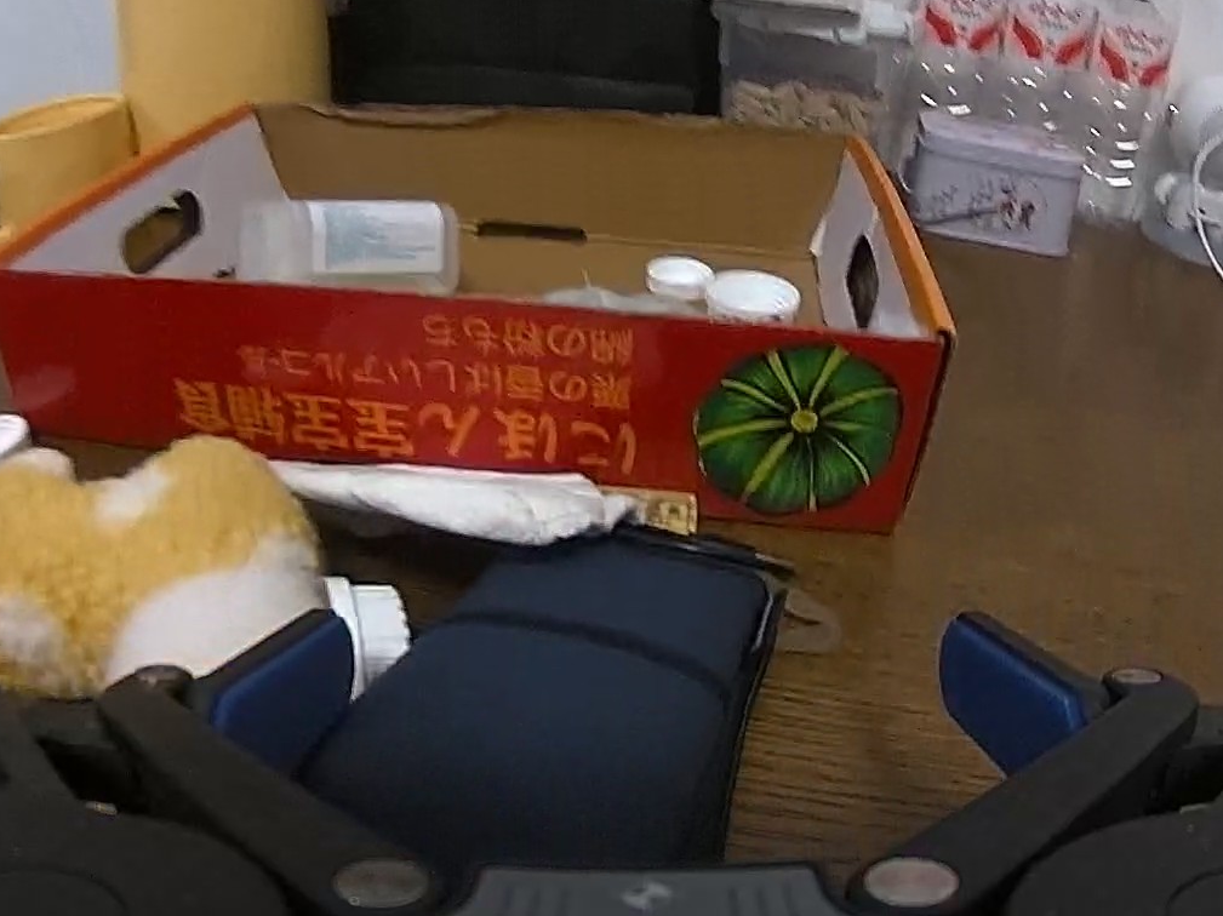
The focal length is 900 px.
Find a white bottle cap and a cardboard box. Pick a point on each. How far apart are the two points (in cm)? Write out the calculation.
White bottle cap: at (739, 293), depth ~ 37.6 cm
Cardboard box: at (126, 332), depth ~ 25.4 cm
Offset across the image ~ 20.7 cm
Depth offset = 37.6 - 25.4 = 12.2 cm
Distance = sqrt(offset across the image**2 + depth offset**2) = sqrt(20.7**2 + 12.2**2) = 24.0 cm
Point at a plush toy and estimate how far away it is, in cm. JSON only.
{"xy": [58, 583], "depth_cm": 16.4}
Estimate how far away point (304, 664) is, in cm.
11.3
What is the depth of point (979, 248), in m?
0.503
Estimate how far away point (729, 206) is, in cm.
44.6
